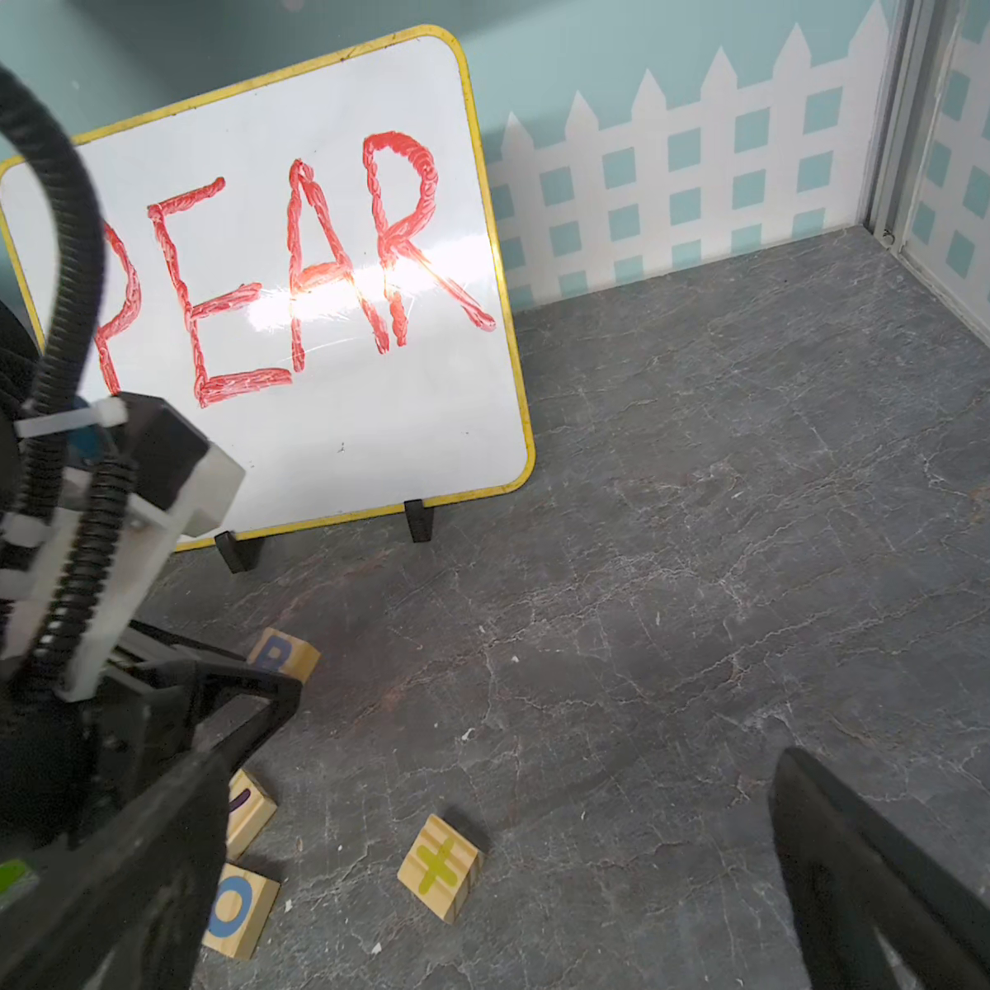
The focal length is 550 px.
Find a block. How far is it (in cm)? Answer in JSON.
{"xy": [439, 871], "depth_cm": 25.8}
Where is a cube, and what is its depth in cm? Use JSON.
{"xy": [252, 809], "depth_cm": 30.2}
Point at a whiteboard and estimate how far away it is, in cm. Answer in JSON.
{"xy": [373, 410], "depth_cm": 39.9}
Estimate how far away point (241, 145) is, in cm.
37.1
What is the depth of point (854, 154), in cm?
52.5
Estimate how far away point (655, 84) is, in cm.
49.0
